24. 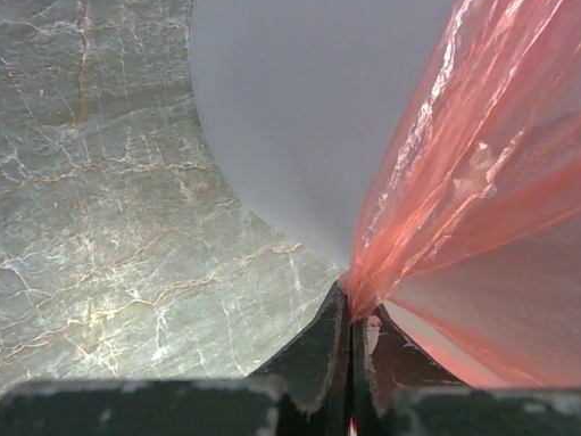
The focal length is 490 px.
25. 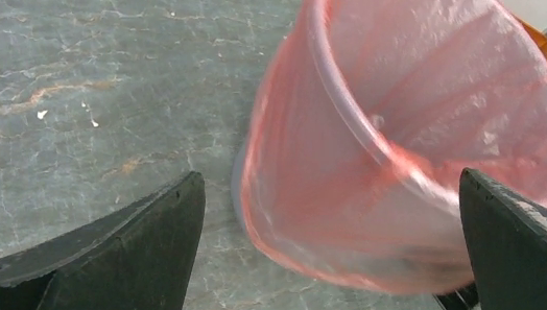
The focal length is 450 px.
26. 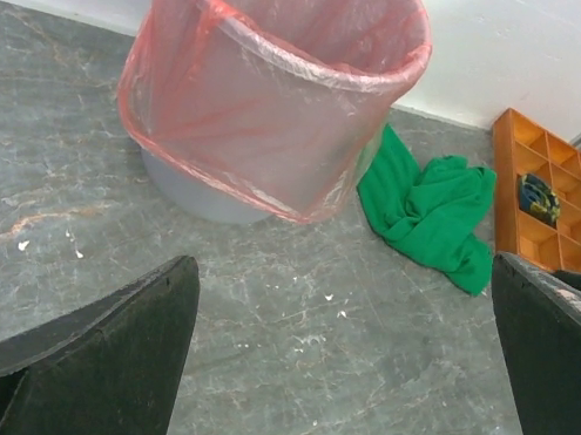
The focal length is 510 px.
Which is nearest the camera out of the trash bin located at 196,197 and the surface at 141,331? surface at 141,331
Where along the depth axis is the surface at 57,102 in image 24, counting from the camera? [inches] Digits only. 7.1
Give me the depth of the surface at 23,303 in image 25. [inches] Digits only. 2.7
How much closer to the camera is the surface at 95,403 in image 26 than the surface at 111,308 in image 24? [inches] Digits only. 4.6
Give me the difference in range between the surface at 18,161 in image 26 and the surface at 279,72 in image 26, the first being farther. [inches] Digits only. 6.8
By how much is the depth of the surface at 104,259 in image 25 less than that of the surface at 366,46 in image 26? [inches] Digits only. 17.0
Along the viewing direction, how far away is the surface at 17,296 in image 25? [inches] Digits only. 2.7
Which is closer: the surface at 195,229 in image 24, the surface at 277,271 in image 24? surface at 195,229 in image 24
